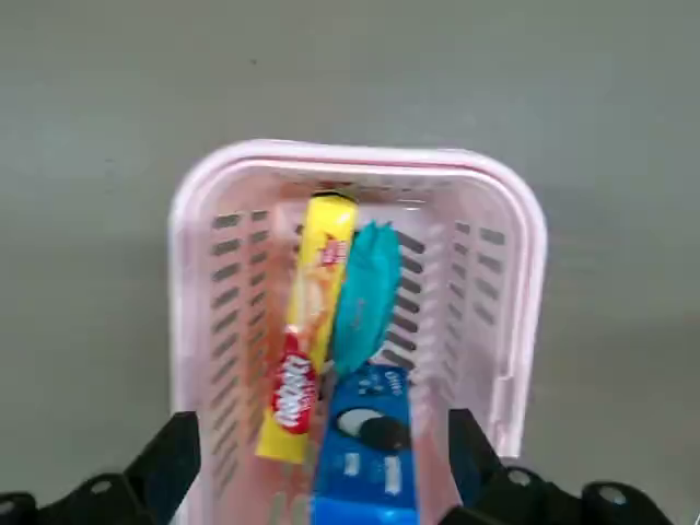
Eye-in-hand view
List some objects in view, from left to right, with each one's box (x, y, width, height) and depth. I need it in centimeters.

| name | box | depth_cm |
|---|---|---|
| pink plastic basket | [170, 140, 377, 385] | 29.5 |
| yellow snack box | [256, 191, 102, 273] | 27.7 |
| blue Oreo box | [311, 364, 108, 161] | 24.5 |
| teal snack packet | [331, 222, 69, 154] | 33.5 |

